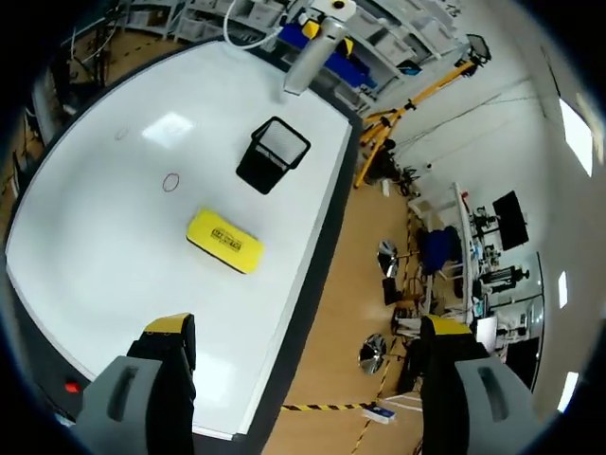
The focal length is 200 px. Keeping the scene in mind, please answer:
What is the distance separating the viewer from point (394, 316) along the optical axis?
1.65 m

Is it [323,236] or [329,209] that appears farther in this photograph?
[329,209]

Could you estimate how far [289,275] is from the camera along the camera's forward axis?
0.33 meters

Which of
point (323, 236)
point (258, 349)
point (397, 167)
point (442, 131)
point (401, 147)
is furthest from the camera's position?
point (397, 167)

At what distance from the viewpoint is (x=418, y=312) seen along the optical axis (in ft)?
5.53

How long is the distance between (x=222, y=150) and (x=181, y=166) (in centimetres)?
8.2

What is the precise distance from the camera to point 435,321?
7.6 cm

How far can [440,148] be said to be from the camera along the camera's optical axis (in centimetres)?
205.4

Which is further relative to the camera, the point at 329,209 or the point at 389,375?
the point at 389,375

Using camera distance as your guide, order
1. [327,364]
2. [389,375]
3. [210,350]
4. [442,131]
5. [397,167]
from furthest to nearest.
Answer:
[397,167] > [442,131] > [389,375] > [327,364] > [210,350]

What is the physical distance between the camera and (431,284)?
5.930 ft

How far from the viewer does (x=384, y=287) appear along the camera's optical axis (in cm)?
168.2

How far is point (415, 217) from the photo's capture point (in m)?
2.44

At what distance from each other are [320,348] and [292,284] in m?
1.10

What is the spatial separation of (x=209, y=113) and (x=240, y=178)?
0.17 metres

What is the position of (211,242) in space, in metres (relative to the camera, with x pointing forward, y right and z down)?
(0.246, -0.129, 0.013)

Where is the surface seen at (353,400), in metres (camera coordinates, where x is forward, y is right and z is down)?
(1.167, 0.372, 1.371)

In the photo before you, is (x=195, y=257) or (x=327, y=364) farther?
(x=327, y=364)

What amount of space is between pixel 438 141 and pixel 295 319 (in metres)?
2.74

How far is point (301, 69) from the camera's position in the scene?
0.966 ft

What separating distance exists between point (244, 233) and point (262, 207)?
74 millimetres

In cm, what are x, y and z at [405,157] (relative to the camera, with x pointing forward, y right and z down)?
(240.0, 135.4, -102.9)

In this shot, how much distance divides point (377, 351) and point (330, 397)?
57.2 centimetres
